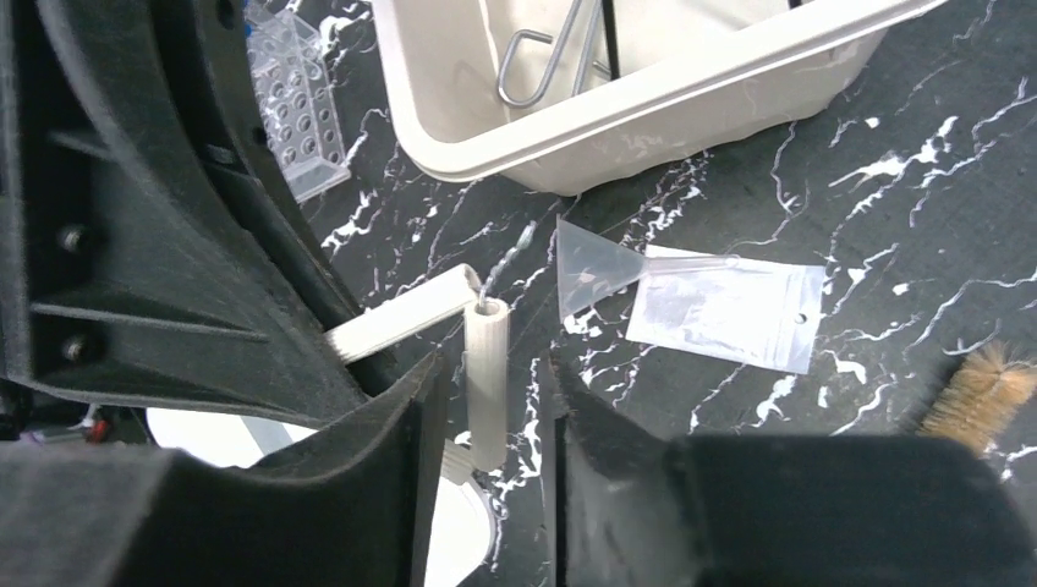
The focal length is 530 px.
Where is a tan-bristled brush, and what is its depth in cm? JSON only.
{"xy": [992, 385], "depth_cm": 23.7}
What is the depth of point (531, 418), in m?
0.342
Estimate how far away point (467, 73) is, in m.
0.282
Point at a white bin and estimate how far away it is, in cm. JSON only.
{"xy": [740, 66], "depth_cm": 17.3}
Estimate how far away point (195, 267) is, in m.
0.126
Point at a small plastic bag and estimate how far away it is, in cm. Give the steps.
Pixel: (740, 312)
Edges: (639, 290), (818, 321)
Span in the image = √((818 − 639)² + (321 − 290)²) = 182 px
Actual span ≈ 9.7 cm
Depth = focal length × actual span ÷ span in the image = 530 × 9.7 ÷ 182 = 28.2 cm
